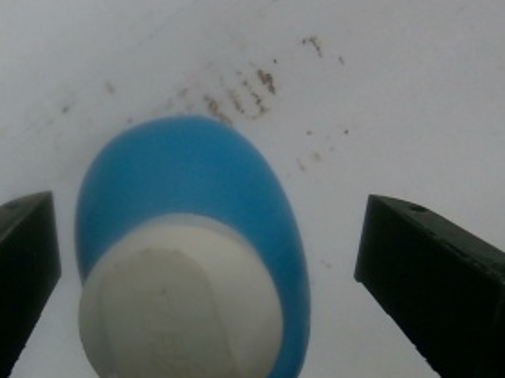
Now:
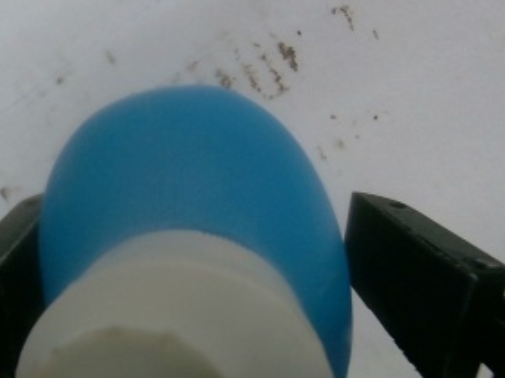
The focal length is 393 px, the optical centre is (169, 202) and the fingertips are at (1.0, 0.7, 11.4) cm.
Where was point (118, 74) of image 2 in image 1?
[117, 102]
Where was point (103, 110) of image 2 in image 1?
[118, 137]
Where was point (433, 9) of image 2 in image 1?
[389, 38]
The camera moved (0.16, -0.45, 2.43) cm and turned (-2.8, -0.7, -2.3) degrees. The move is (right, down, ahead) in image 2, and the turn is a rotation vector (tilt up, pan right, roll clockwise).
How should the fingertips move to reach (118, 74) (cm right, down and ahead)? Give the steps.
Same point in image 1: (117, 102)
Lens distortion: small
Corrected for the turn = (117, 102) rotated by (2.8, 0.7, 2.3) degrees = (126, 79)
Parallax in x = 126 - 118 = 8 px, too small to triangulate
Estimated depth ≈ 21.5 cm
Right of the camera = (x - centre x) · depth / focal length = (118 - 169) · 21.5 / 393 = -2.8 cm
Down from the camera = (y - centre y) · depth / focal length = (74 - 202) · 21.5 / 393 = -7.0 cm
From the fingertips = (right, down, depth) - fingertips = (-2.8, -7.0, 21.5) - (1.0, 0.7, 11.4) = (-3.8, -7.7, 10.1) cm
Would the fingertips close on that exact spot? no
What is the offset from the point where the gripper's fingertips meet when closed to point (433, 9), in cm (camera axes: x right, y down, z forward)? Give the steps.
Same point in image 1: (389, 38)
Lens distortion: small
Corrected for the turn = (389, 38) rotated by (2.8, 0.7, 2.3) degrees = (407, 23)
Parallax in x = 407 - 433 = -26 px
Pixels from centre = 407 - 169 = 238 px
Depth = (focal length · move right - pixels from centre · move ahead) / parallax = (393 · 0.16 - 238 · 2.43) / (-26) = (62.88 - 578.34) / (-26) = -515.46 / (-26) = 19.8 cm
Right of the camera ≈ 13.5 cm
Down from the camera ≈ -9.8 cm
From the fingertips = (right, down, depth) - fingertips = (13.5, -9.8, 19.8) - (1.0, 0.7, 11.4) = (12.5, -10.5, 8.4) cm
Would the fingertips close on that exact spot? no
